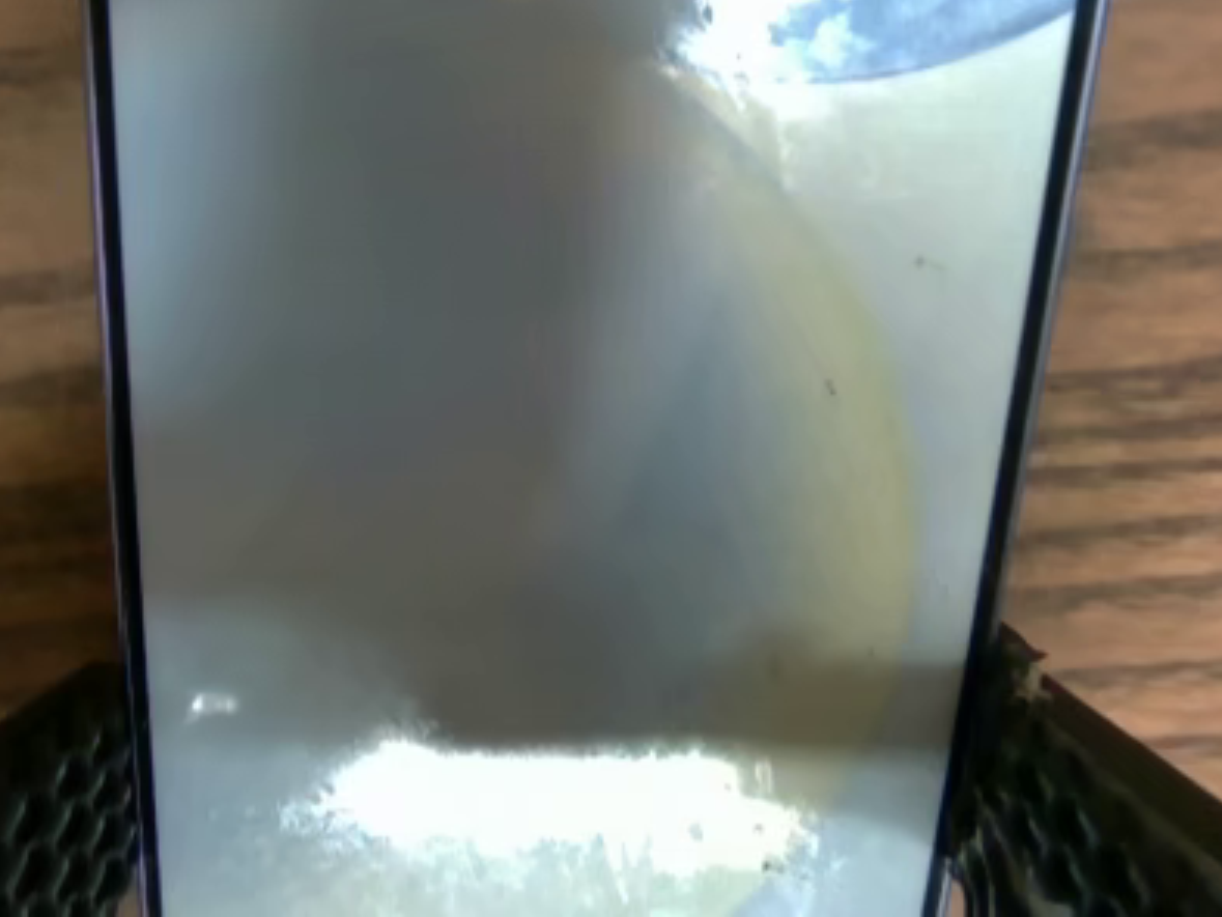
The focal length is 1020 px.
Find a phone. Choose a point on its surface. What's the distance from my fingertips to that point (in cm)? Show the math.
Where the fingertips would meet: pixel (496, 717), depth ≈ 9.5 cm
Phone: pixel (589, 88), depth ≈ 7.4 cm
Forward = object depth - fingertip depth = 7.4 - 9.5 = -2.1 cm
Right of the fingertips ≈ 0.7 cm
Down from the fingertips ≈ -5.3 cm
Straight-line distance = √(forward² + right² + down²) = √((-2.1)² + 0.7² + (-5.3)²) = 5.7 cm
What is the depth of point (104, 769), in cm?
8.5
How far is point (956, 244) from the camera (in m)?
0.077
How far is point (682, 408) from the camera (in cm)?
8.0
